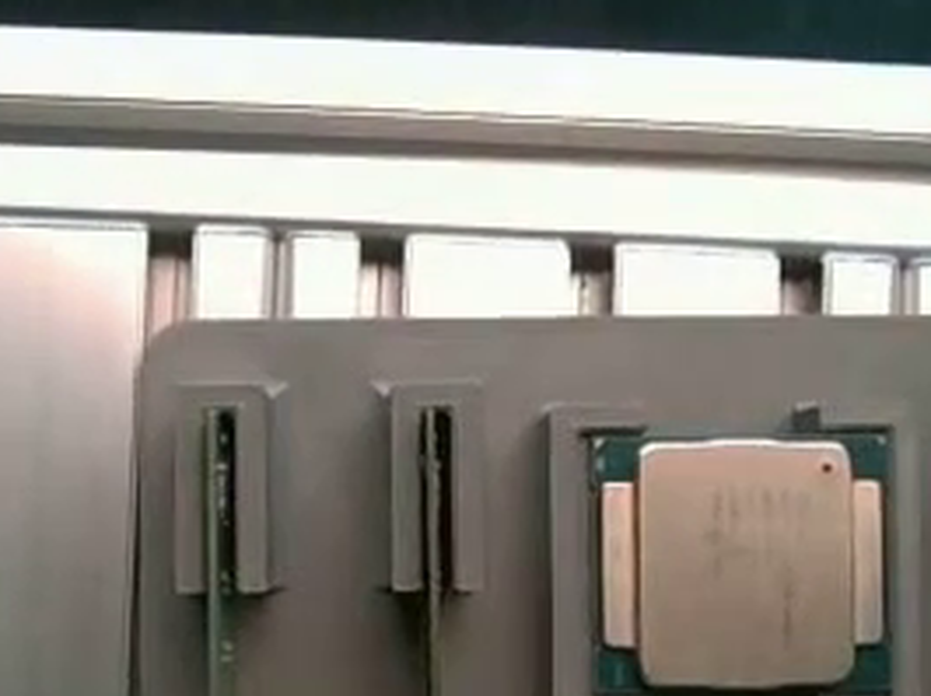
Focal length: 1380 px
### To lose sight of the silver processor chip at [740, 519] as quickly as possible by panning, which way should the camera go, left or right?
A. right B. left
B.

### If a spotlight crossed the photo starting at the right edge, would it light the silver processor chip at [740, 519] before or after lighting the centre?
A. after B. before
B.

